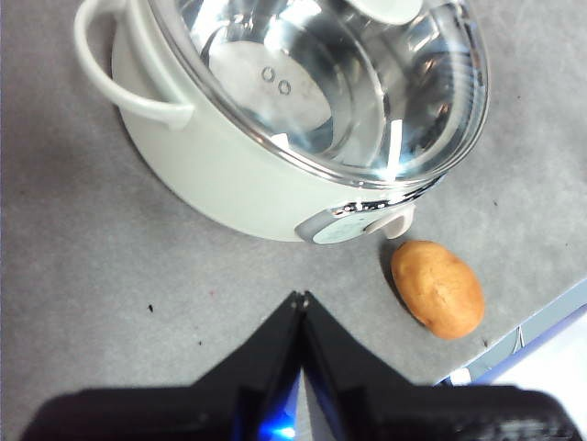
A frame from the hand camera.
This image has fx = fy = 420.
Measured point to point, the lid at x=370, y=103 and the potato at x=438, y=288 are 176 millimetres apart.
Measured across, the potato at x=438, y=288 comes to 65 millimetres.
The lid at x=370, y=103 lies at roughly 381 millimetres from the camera.
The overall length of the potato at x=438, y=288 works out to 93 millimetres.
